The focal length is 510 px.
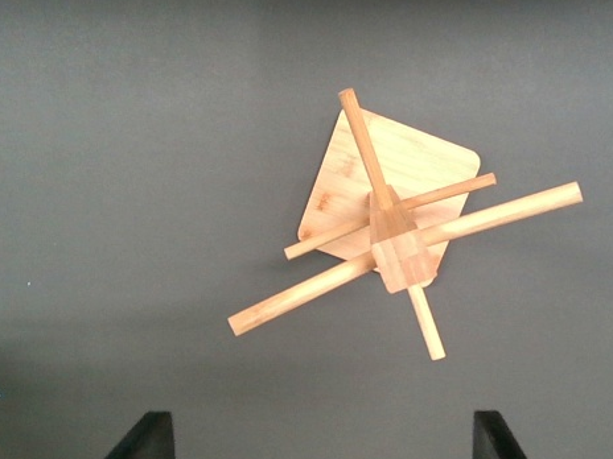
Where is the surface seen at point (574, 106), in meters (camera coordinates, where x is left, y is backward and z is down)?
(-0.289, -0.533, -0.134)

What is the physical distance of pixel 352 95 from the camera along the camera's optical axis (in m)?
0.317

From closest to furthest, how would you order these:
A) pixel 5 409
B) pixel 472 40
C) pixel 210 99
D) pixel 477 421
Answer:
pixel 477 421, pixel 472 40, pixel 210 99, pixel 5 409

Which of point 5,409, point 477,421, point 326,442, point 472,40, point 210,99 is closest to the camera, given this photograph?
point 477,421

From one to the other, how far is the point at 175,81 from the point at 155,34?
53 mm

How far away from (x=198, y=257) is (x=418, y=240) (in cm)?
41.1

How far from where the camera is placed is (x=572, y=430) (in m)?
0.580

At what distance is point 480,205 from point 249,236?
264mm

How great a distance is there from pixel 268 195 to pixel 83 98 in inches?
9.22

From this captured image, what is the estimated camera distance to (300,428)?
2.036ft

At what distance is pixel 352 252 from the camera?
57.7 centimetres

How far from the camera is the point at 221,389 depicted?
0.626 m

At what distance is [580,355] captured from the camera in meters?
0.568

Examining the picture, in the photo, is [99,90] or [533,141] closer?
[533,141]

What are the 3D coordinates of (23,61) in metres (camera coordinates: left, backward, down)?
(0.315, -0.600, -0.187)

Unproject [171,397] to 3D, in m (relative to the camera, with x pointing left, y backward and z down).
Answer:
(0.166, -0.635, 0.208)

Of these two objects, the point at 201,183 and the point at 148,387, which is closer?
the point at 201,183

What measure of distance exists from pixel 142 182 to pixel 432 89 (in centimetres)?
34.3

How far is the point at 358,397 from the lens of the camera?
1.991ft

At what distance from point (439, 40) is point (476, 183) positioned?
0.214 metres

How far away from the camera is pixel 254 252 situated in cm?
59.8

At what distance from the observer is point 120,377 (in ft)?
2.096

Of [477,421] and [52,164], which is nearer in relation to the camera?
[477,421]
